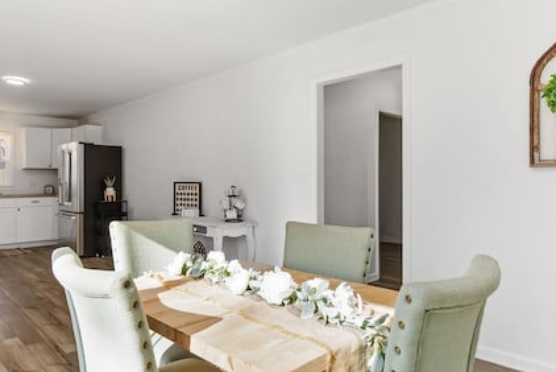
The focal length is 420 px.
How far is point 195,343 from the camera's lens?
1166mm

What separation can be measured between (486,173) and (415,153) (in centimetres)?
50

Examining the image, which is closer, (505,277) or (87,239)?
(505,277)

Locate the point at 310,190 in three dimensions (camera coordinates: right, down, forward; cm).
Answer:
(28, 5, 391)

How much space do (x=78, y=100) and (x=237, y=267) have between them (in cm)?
548

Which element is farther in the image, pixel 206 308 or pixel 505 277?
pixel 505 277

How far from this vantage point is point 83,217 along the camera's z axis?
240 inches

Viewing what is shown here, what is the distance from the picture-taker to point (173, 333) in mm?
1251

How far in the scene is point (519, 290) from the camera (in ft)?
9.16

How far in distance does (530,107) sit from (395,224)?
5.05 m

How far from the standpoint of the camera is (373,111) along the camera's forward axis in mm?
5454

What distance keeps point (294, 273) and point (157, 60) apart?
3.12 metres

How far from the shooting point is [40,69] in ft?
14.4

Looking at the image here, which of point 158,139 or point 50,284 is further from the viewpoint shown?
point 158,139

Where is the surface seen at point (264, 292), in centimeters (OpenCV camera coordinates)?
(-6, 39, 154)

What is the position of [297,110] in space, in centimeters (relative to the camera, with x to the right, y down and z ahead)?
(16, -71, 402)

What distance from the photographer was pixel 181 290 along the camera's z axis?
1.66 m

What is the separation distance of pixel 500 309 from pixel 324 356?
2.20m

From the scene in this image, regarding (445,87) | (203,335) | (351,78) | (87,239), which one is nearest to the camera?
(203,335)

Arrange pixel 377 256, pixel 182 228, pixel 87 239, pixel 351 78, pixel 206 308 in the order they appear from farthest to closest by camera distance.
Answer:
pixel 87 239, pixel 377 256, pixel 351 78, pixel 182 228, pixel 206 308

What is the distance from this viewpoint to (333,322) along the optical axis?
132cm

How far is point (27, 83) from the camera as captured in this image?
16.4 ft

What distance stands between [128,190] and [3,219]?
2236 mm
